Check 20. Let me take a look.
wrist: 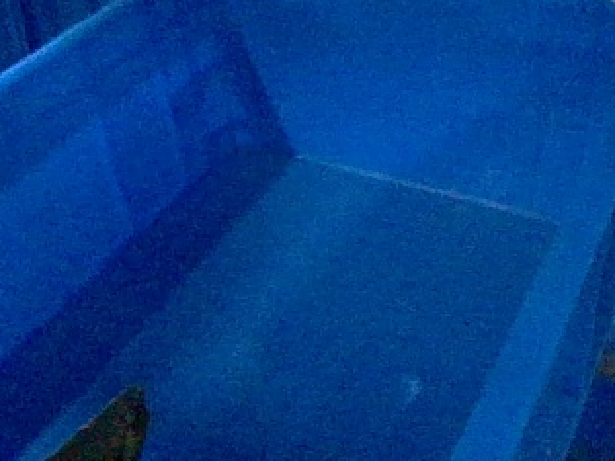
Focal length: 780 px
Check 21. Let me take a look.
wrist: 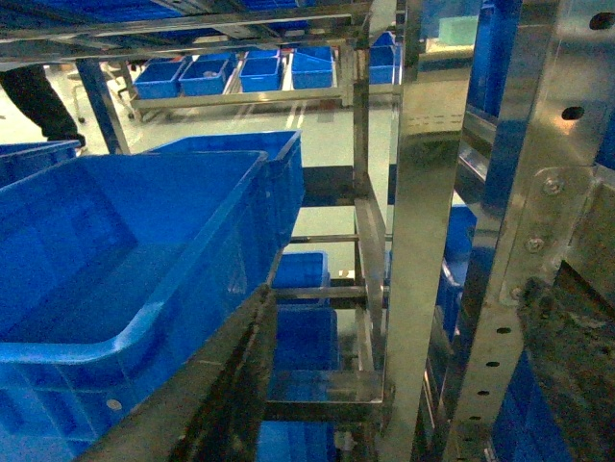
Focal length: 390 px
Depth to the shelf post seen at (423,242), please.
The range from the camera to the shelf post seen at (423,242) is 26.8 centimetres.
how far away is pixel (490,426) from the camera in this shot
In camera coordinates, pixel (490,426) has a depth of 43.4 centimetres.
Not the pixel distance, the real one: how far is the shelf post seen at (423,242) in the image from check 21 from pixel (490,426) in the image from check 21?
From the shelf post seen at (423,242) in the image from check 21 to pixel (490,426) in the image from check 21 it is 29.3 centimetres.
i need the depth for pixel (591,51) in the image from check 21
Measured from the camera, pixel (591,51) in the image from check 21 is 21.3 centimetres away.
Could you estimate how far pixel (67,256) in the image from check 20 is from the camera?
The estimated depth of pixel (67,256) in the image from check 20 from the camera is 51.5 centimetres.
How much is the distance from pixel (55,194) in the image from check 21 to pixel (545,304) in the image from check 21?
Pixel (545,304) in the image from check 21 lies at a distance from pixel (55,194) in the image from check 21 of about 68.5 centimetres.
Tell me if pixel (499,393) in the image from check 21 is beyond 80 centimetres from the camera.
no
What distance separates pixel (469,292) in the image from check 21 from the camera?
Pixel (469,292) in the image from check 21 lies at roughly 33.4 centimetres from the camera.
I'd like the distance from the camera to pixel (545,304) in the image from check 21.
Looking through the camera, pixel (545,304) in the image from check 21 is about 8.9 centimetres away.
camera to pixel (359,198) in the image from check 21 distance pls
Pixel (359,198) in the image from check 21 has a depth from the camera of 97.4 centimetres.
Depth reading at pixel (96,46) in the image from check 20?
Pixel (96,46) in the image from check 20 appears at a camera distance of 49.4 centimetres.
